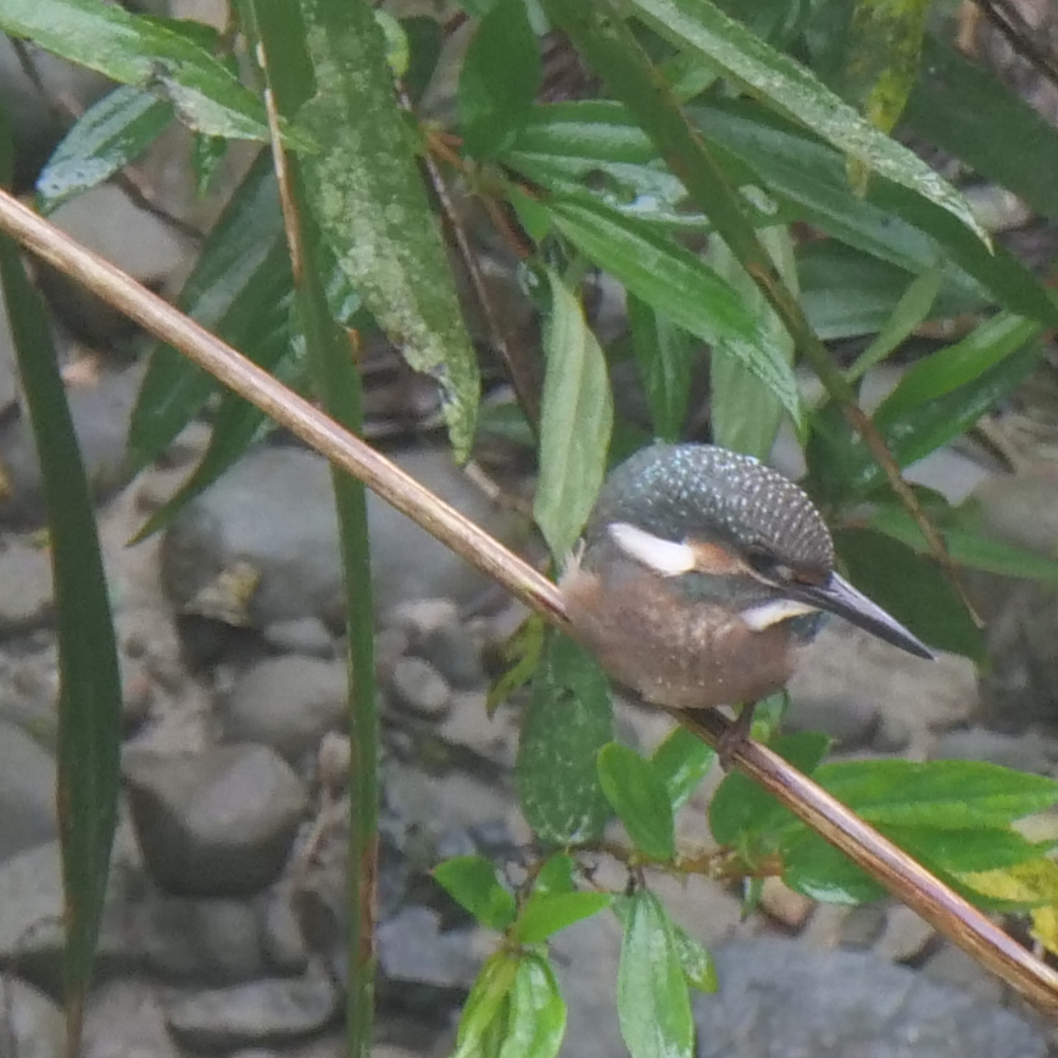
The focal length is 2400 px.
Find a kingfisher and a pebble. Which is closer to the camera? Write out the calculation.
Kingfisher: pixel (707, 580), depth ≈ 45.9 cm
Pebble: pixel (296, 544), depth ≈ 71.4 cm
Comparison: 45.9 < 71.4
Answer: kingfisher
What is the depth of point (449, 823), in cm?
65.8
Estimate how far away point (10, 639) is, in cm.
69.1
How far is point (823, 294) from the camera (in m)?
0.531
